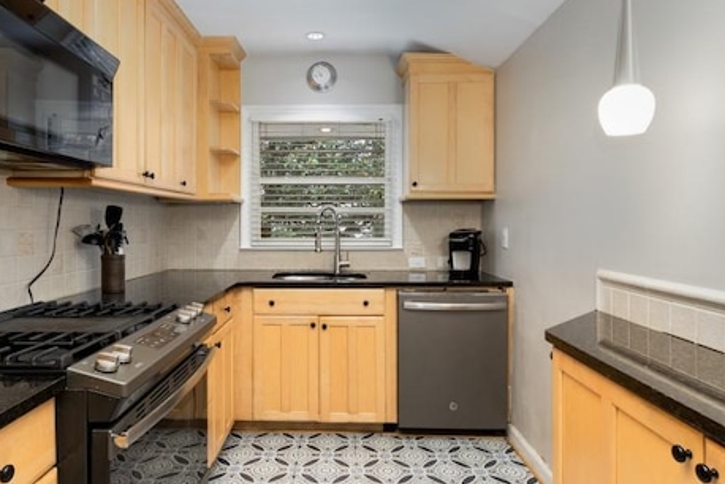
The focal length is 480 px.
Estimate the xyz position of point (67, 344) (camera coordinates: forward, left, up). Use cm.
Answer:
(125, 80, -28)

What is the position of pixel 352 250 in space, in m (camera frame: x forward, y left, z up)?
(3.54, 0.08, -0.06)

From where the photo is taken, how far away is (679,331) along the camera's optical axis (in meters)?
1.54

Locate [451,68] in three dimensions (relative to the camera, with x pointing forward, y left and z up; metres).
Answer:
(3.20, -0.58, 1.14)

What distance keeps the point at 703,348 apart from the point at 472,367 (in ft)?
5.32

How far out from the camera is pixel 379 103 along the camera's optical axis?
11.5ft

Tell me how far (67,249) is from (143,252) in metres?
0.92

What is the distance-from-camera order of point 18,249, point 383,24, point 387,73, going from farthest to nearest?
1. point 387,73
2. point 383,24
3. point 18,249

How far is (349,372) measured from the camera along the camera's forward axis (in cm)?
297

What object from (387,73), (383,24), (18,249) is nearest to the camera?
(18,249)

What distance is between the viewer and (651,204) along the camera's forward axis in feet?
5.50

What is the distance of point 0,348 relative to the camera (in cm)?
118

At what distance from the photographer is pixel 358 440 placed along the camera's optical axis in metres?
2.94

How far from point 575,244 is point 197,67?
2380 mm

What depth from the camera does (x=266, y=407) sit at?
9.68 feet

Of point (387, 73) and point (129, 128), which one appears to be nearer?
point (129, 128)

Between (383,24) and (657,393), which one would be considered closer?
(657,393)

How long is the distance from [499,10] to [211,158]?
1906 millimetres

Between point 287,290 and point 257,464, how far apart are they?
974mm

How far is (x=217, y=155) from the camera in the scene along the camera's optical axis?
328 centimetres

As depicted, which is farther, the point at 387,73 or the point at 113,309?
the point at 387,73

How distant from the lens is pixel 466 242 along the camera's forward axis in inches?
130

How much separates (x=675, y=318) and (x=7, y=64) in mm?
2008
